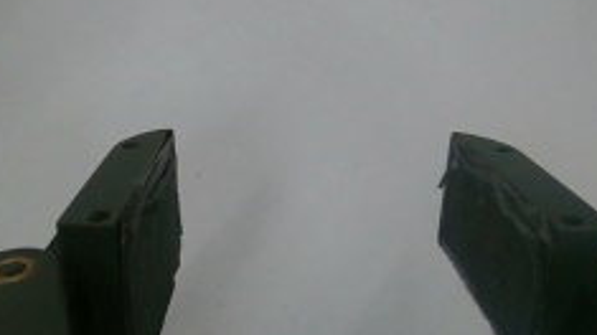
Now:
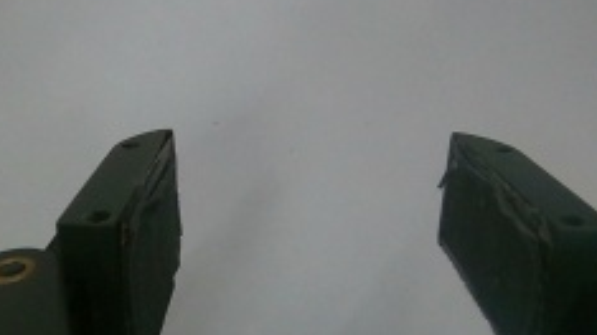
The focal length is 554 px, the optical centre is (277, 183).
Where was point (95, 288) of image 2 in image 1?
on the gripper
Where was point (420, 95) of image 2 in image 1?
[407, 132]
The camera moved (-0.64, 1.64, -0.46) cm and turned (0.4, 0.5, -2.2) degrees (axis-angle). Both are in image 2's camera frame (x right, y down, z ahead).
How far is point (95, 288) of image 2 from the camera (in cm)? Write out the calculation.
Same point in image 1: it moves with the camera, so can't triangulate
Depth ≈ 7.8 cm
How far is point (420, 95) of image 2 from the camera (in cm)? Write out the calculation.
Same point in image 1: (407, 132)
Lens distortion: small
Corrected for the turn = (407, 132) rotated by (-0.4, -0.5, 2.2) degrees = (404, 141)
Disparity in y = 141 - 95 = 46 px
Pixels from centre = 141 - 183 = -42 px
Depth = (focal length · move down - pixels from centre · move ahead) / disparity = (554 · 1.64 - (-42) · (-0.46)) / 46 = (908.56 - 19.32) / 46 = 889.24 / 46 = 19.3 cm
